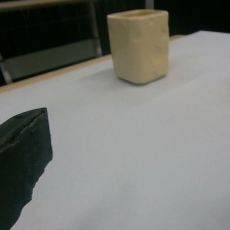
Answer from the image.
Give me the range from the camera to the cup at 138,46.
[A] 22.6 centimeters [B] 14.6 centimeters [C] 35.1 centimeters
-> [C] 35.1 centimeters
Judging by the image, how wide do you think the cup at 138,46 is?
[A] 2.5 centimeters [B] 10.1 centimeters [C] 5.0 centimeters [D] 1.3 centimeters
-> [B] 10.1 centimeters
